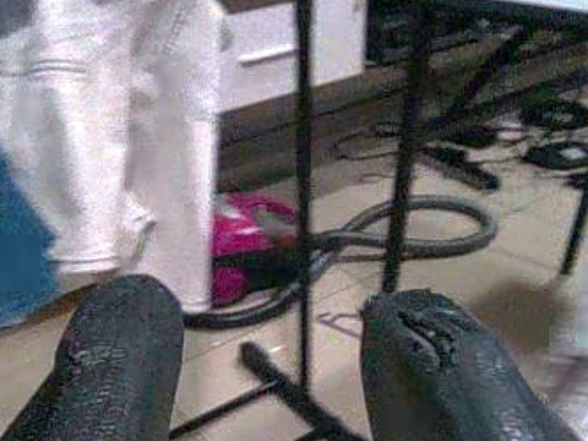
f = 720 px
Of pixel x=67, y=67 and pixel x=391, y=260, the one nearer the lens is pixel x=67, y=67.
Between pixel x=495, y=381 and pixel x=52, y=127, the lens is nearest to pixel x=495, y=381.
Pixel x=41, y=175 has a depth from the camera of 27 inches.
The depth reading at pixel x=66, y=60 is 27 inches.
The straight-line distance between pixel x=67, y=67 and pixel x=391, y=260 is 24 inches.
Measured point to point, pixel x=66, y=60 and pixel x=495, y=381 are 27 inches apart.
